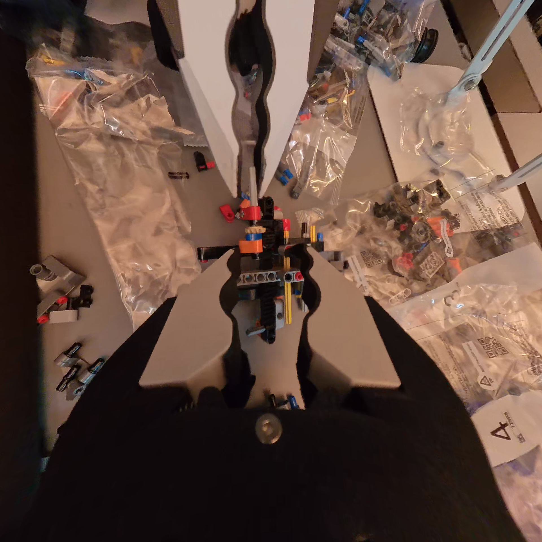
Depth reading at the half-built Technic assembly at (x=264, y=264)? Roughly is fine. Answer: Roughly 152 millimeters.
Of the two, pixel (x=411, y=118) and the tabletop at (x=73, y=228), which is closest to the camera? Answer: The tabletop at (x=73, y=228).
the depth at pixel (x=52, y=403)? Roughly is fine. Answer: Roughly 149 millimeters.
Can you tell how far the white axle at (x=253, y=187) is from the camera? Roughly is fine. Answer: Roughly 136 millimeters.
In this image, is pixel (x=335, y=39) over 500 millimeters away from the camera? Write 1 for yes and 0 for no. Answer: 0
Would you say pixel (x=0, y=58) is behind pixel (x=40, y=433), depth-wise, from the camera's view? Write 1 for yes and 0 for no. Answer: 1
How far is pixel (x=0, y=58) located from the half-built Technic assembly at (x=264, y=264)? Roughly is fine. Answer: Roughly 251 millimeters.
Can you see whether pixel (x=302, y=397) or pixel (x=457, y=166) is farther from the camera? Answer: Pixel (x=457, y=166).
